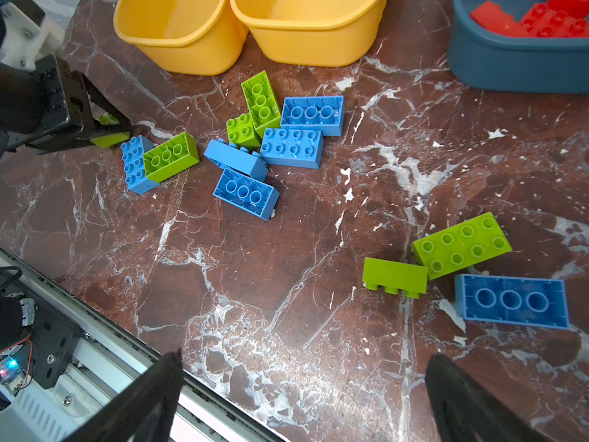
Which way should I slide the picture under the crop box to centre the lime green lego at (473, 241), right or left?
Left.

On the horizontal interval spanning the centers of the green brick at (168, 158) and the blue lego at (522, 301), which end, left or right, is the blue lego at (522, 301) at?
Right.

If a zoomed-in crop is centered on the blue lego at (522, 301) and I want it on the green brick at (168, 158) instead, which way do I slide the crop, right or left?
Left.

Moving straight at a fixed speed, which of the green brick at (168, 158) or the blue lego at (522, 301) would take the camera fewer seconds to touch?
The blue lego.

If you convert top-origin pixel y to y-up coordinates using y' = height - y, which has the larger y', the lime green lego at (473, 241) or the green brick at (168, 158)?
The green brick.

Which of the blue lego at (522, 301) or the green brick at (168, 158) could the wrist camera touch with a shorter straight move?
The blue lego.

